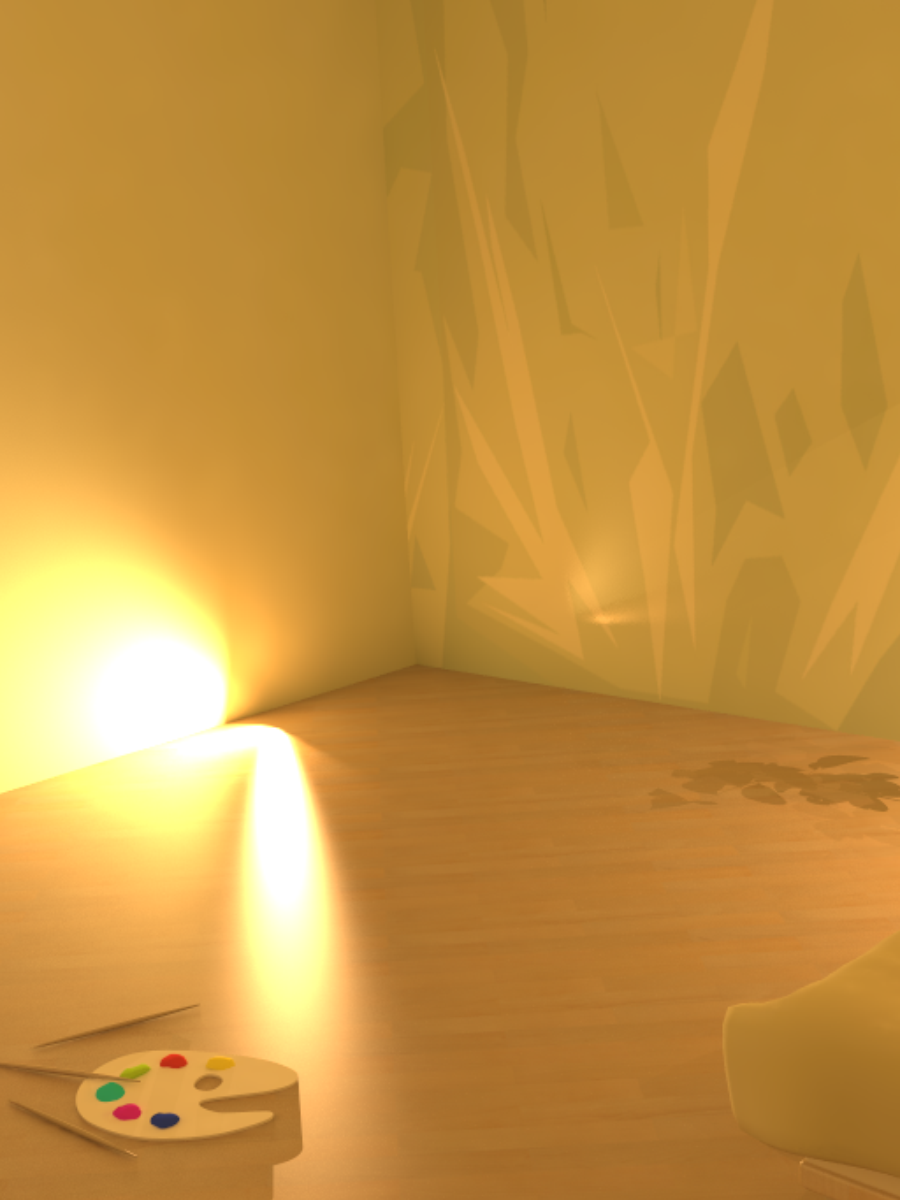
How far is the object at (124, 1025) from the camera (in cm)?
288.2
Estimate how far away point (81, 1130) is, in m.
2.531
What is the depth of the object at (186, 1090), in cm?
262.0
